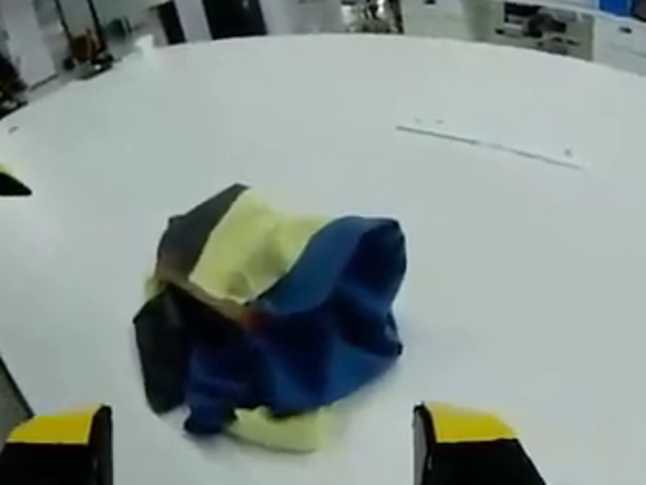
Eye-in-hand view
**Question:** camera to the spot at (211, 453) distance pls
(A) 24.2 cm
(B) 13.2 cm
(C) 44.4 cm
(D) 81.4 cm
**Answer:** (A) 24.2 cm

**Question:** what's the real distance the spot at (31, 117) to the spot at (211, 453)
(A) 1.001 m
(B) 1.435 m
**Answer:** (B) 1.435 m

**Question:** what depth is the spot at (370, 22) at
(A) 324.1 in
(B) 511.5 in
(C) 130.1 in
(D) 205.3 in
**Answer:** (C) 130.1 in

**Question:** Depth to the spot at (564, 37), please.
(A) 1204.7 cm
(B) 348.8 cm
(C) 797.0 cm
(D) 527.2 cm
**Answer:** (B) 348.8 cm

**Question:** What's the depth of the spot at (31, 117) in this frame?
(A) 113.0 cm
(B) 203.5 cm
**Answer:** (A) 113.0 cm

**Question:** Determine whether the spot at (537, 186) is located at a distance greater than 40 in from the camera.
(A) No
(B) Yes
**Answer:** (A) No

